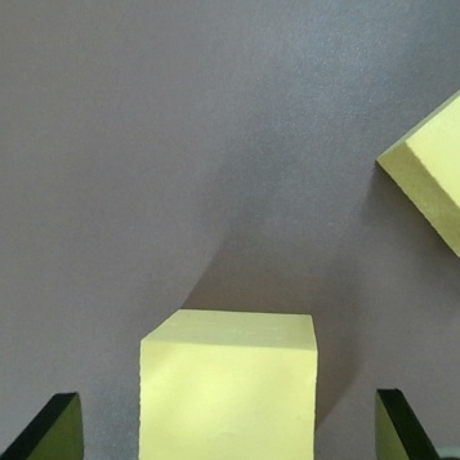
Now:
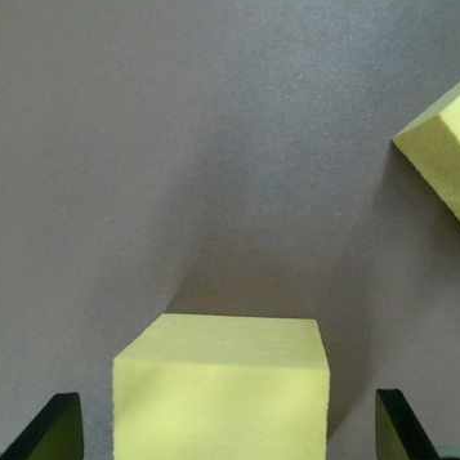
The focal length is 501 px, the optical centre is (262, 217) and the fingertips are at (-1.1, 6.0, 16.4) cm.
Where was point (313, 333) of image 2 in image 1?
[308, 324]
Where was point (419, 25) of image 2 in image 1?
[399, 62]
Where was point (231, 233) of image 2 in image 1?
[238, 240]
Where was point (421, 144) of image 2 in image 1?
[398, 165]
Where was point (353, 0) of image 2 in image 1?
[343, 41]
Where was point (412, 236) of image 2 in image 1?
[395, 243]
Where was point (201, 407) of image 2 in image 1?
[212, 379]
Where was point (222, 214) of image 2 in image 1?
[230, 223]
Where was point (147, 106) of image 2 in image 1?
[167, 131]
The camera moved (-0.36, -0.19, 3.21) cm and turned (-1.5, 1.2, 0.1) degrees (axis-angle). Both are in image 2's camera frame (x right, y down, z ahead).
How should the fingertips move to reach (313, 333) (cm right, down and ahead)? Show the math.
Same point in image 1: (308, 324)
Lens distortion: small
Corrected for the turn = (308, 324) rotated by (1.5, -1.2, -0.1) degrees = (297, 310)
Disparity in y = 310 - 333 = -23 px
Pixels from centre = 310 - 217 = 93 px
Depth = (focal length * move down - pixels from centre * move ahead) / disparity = (501 * (-0.19) - 93 * 3.21) / (-23) = (-95.19 - 298.53) / (-23) = -393.72 / (-23) = 17.1 cm
Right of the camera = (x - centre x) * depth / focal length = (313 - 262) * 17.1 / 501 = 1.7 cm
Down from the camera = (y - centre y) * depth / focal length = (333 - 217) * 17.1 / 501 = 4.0 cm
Offset = (right, down, depth) - fingertips = (1.7, 4.0, 17.1) - (-1.1, 6.0, 16.4) = (2.8, -2.0, 0.7) cm
Would the fingertips close on that exact spot? no
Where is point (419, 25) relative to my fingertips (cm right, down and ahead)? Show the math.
Same point in image 1: (399, 62)
Lens distortion: small
Corrected for the turn = (399, 62) rotated by (1.5, -1.2, -0.1) degrees = (389, 48)
Disparity in x = 389 - 419 = -30 px
Pixels from centre = 389 - 262 = 127 px
Depth = (focal length * move right - pixels from centre * move ahead) / disparity = (501 * (-0.36) - 127 * 3.21) / (-30) = (-180.36 - 407.67) / (-30) = -588.03 / (-30) = 19.6 cm
Right of the camera = (x - centre x) * depth / focal length = (419 - 262) * 19.6 / 501 = 6.1 cm
Down from the camera = (y - centre y) * depth / focal length = (25 - 217) * 19.6 / 501 = -7.5 cm
Offset = (right, down, depth) - fingertips = (6.1, -7.5, 19.6) - (-1.1, 6.0, 16.4) = (7.2, -13.5, 3.2) cm
Would the fingertips close on that exact spot? no
